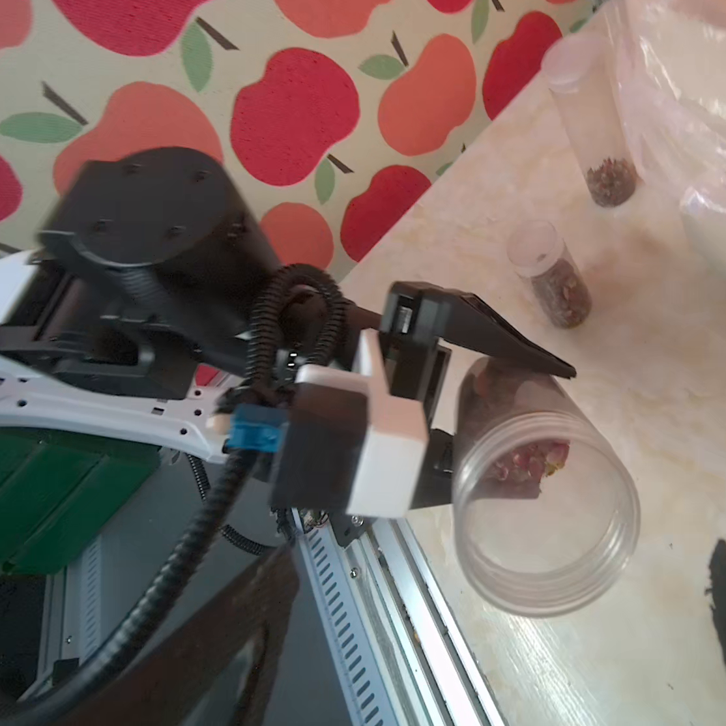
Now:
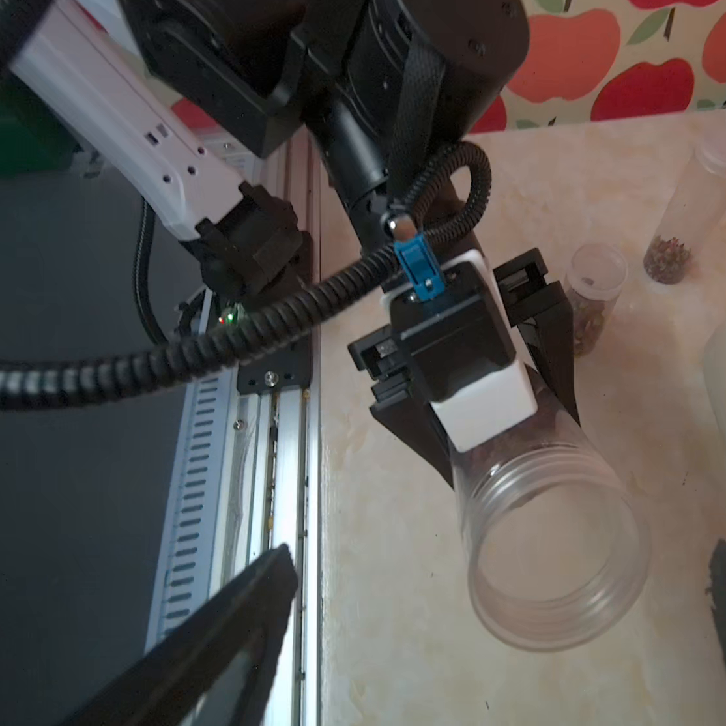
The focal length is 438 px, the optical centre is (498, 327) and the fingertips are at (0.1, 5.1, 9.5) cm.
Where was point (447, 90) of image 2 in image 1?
[199, 270]
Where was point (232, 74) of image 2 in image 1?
[111, 367]
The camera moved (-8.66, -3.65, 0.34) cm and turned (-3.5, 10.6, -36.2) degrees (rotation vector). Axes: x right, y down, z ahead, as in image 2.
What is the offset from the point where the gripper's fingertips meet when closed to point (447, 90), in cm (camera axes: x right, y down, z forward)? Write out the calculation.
Match in image 1: (199, 270)
Lens distortion: small
Without the rotation = (199, 270) rotated by (3.5, -10.6, 36.2) degrees = (181, 11)
Shift in x = 181 - 447 = -266 px
Pixels from centre = 181 - 498 = -317 px
Depth = (focal length × move right - pixels from centre × move ahead) / shift = (438 × (-8.66) - (-317) × 0.34) / (-266) = (-3793.08 - (-107.78)) / (-266) = -3685.3 / (-266) = 13.9 cm
Right of the camera ≈ -1.6 cm
Down from the camera ≈ -7.0 cm
From the fingertips = (right, down, depth) - fingertips = (-1.6, -7.0, 13.9) - (0.1, 5.1, 9.5) = (-1.7, -12.1, 4.4) cm
Between the fingers? no
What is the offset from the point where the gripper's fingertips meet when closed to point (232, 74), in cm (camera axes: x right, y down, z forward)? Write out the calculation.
Match in image 1: (111, 367)
Lens distortion: small
Without the rotation = (111, 367) rotated by (3.5, -10.6, 36.2) degrees = (10, 29)
Shift in x = 10 - 232 = -222 px
Pixels from centre = 10 - 498 = -488 px
Depth = (focal length × move right - pixels from centre × move ahead) / shift = (438 × (-8.66) - (-488) × 0.34) / (-222) = (-3793.08 - (-165.92)) / (-222) = -3627.16 / (-222) = 16.3 cm
Right of the camera ≈ -9.9 cm
Down from the camera ≈ -8.8 cm
From the fingertips = (right, down, depth) - fingertips = (-9.9, -8.8, 16.3) - (0.1, 5.1, 9.5) = (-10.0, -13.9, 6.8) cm
Between the fingers? no
